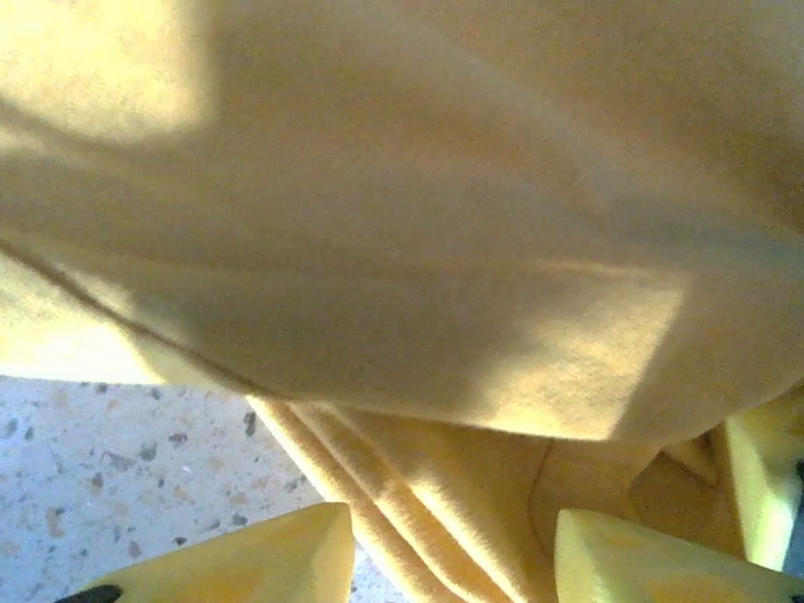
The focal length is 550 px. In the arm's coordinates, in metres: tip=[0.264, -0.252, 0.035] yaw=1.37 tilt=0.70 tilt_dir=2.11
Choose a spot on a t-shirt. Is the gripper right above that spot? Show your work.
T-shirt: pixel (460, 491)
Spot straight below the gripper: (449, 533)
Offset right in the image ~ 0.003 m
Offset up in the image ~ 0.007 m
Image right, in the arm's axes = (cos(yaw), sin(yaw)) = (cos(1.37), sin(1.37)) = (0.199, 0.980)
Image up, in the arm's axes = (-sin(yaw), cos(yaw)) = (-0.980, 0.199)
Move = offset right * image right + offset up * image up = 0.003 * (0.199, 0.980) + 0.007 * (-0.980, 0.199) = (-0.006, 0.004) m
Target = tip + move = (0.264, -0.252) + (-0.006, 0.004) = (0.258, -0.248) m
Length of the move = sqrt((-0.006)**2 + 0.004**2) = 0.007 m
Lined up (within 0.02 m)? 0.007 < 0.02, so yes
